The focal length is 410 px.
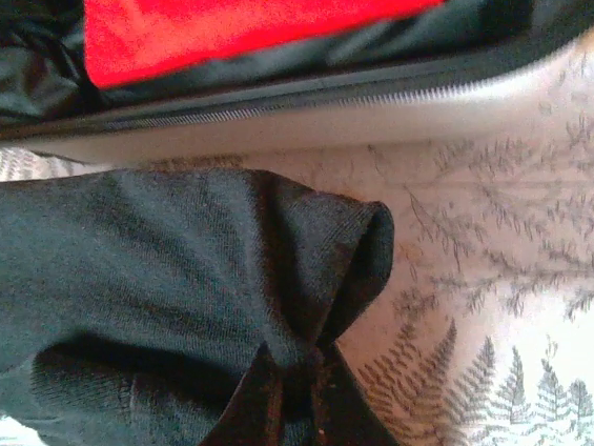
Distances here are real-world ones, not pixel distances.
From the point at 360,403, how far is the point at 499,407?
0.575ft

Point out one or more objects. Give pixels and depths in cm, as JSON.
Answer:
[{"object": "fabric", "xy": [297, 270], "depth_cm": 10.2}, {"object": "red garment", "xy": [253, 7], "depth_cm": 23.3}]

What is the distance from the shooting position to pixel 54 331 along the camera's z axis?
14.0cm

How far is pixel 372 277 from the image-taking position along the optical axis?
0.381 ft

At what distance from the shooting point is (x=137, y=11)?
27.2 centimetres

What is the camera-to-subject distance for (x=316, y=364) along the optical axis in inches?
2.99

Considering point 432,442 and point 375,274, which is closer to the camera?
point 375,274

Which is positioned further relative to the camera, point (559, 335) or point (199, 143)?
point (199, 143)

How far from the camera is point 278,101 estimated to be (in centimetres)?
15.9

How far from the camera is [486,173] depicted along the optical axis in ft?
0.729

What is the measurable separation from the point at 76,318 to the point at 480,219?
0.195 meters

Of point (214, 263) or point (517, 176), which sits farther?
point (517, 176)

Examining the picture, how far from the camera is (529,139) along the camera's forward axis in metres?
0.217

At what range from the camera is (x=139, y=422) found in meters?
0.116

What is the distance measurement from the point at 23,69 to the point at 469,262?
1.048 ft

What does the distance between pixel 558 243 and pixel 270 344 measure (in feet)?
0.594

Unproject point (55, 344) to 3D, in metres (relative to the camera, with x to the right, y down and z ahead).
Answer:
(-0.085, 0.043, 0.140)

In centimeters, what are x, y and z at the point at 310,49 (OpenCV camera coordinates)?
(0.8, -10.5, 24.7)
